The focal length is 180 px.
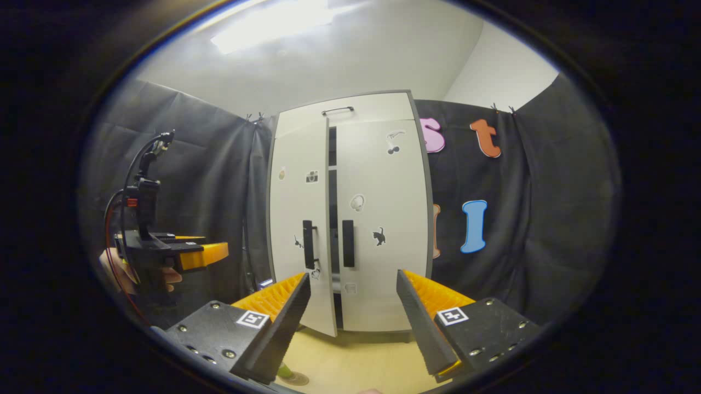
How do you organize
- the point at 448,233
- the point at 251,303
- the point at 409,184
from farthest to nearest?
1. the point at 448,233
2. the point at 409,184
3. the point at 251,303

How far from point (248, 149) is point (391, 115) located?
898 millimetres

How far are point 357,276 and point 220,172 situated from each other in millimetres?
897

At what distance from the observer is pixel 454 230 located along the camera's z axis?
77.4 cm

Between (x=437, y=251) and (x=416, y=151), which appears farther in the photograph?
(x=437, y=251)

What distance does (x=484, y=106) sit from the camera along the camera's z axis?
40.85 inches

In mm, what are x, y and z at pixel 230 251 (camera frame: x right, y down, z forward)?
(-677, 319, 778)

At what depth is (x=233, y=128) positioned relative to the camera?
2.610 ft

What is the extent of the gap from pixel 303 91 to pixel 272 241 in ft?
6.89

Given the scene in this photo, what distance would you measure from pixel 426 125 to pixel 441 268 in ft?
2.90

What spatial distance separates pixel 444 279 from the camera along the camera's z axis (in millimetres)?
764

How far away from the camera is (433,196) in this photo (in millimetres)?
803

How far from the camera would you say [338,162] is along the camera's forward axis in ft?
1.73

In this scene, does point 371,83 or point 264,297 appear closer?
point 264,297

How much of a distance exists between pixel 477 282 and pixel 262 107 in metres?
2.92

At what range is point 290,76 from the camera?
56.02 inches

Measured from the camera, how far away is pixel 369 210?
49.2cm

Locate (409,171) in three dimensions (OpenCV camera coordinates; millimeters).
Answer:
(169, -99, 479)

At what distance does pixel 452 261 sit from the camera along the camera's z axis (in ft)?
2.51

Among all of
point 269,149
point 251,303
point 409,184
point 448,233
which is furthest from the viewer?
point 269,149

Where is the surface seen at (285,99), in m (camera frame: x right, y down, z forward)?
(-0.857, -1.499, 1.804)

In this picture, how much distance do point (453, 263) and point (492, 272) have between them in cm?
30.4

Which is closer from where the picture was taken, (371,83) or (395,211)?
(395,211)
